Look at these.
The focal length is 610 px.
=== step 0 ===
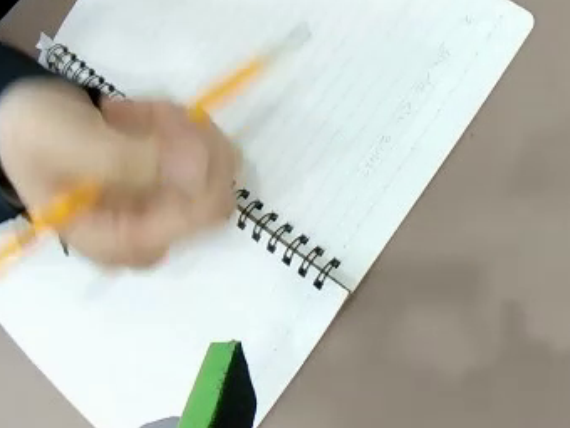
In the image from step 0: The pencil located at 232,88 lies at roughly 10.4 inches from the camera.
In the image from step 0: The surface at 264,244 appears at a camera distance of 10.3 inches.
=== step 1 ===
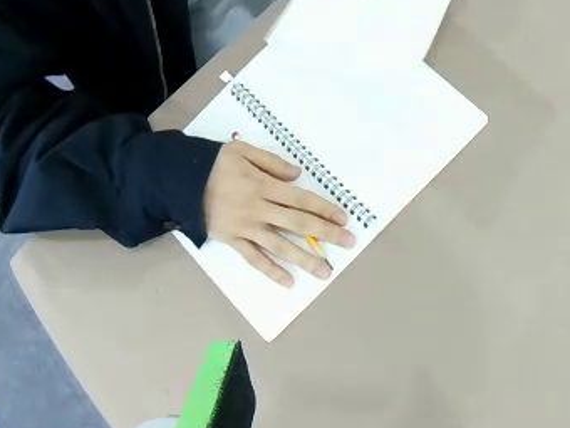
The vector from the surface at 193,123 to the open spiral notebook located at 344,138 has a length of 6.0 inches.
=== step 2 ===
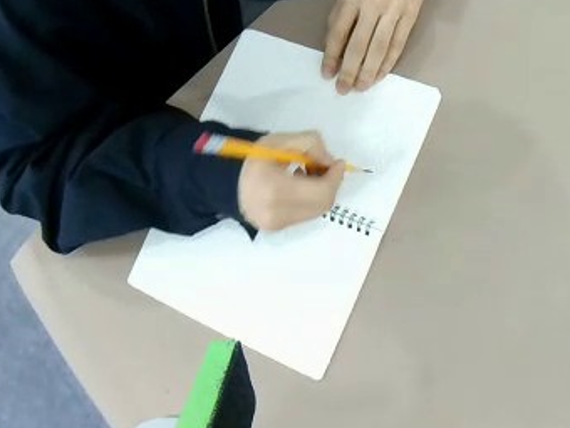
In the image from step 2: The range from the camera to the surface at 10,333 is 63.9 inches.
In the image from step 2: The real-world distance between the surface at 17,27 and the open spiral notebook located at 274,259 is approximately 12.3 inches.
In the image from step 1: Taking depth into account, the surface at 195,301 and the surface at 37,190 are 7.0 inches apart.
